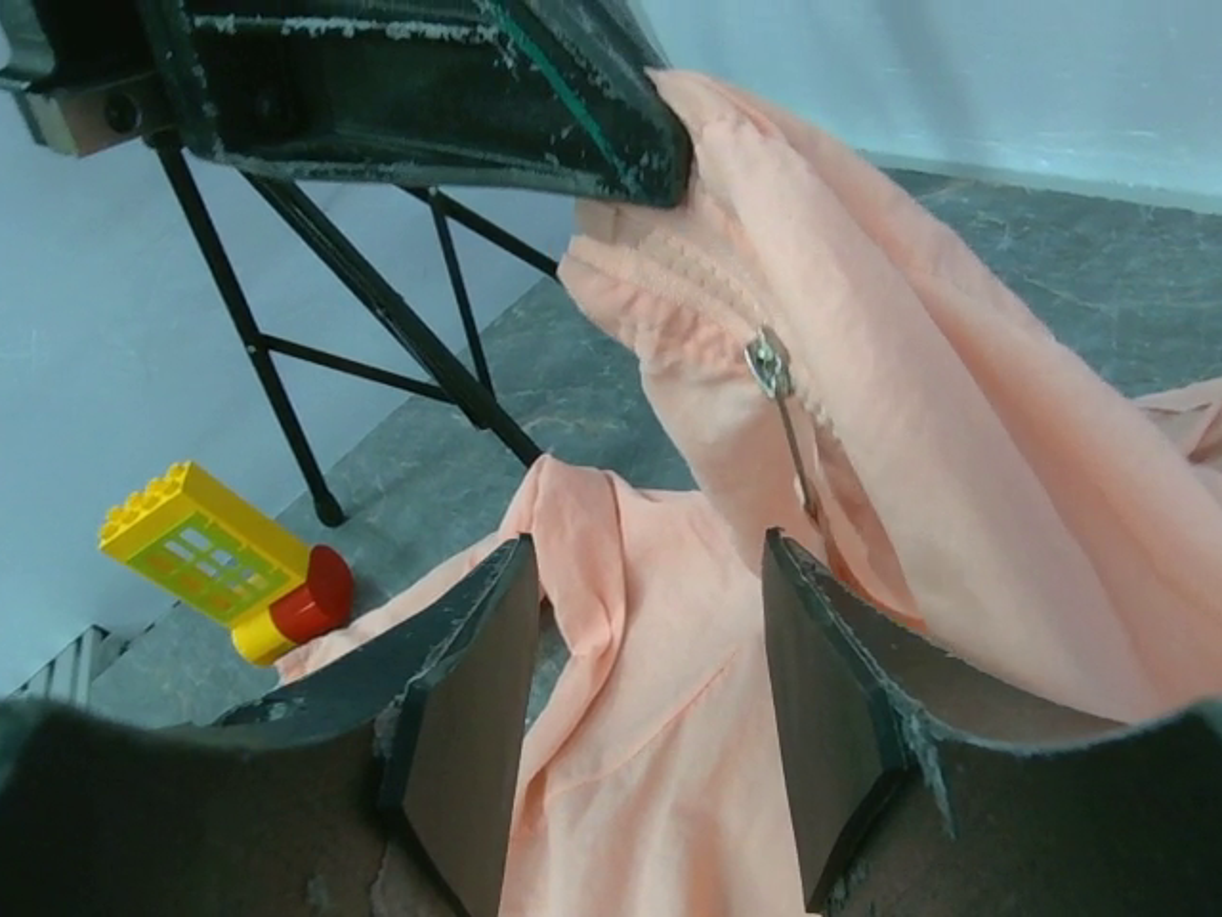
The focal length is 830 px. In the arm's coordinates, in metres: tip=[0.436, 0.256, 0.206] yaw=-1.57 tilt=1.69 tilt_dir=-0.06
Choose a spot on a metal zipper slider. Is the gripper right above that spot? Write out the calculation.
Metal zipper slider: at (766, 354)
Going straight down, the gripper lands at: (919, 893)
Gap right in the image ≈ 0.033 m, ignoring height (the point only appears left of the landing spot because of the viewpoint)
Gap up in the image ≈ 0.015 m
Image right, in the arm's axes = (cos(yaw), sin(yaw)) = (cos(-1.57), sin(-1.57)) = (0.001, -1.000)
Image up, in the arm's axes = (-sin(yaw), cos(yaw)) = (1.000, 0.001)
Move = gap right · image right + gap up · image up = 0.033 · (0.001, -1.000) + 0.015 · (1.000, 0.001) = (0.015, -0.033) m
Goal = tip + move = (0.436, 0.256) + (0.015, -0.033) = (0.451, 0.223) m
Distance to move = √(0.015² + (-0.033)²) = 0.036 m
Lined up (within 0.02 m)? 0.036 ≥ 0.02, so no
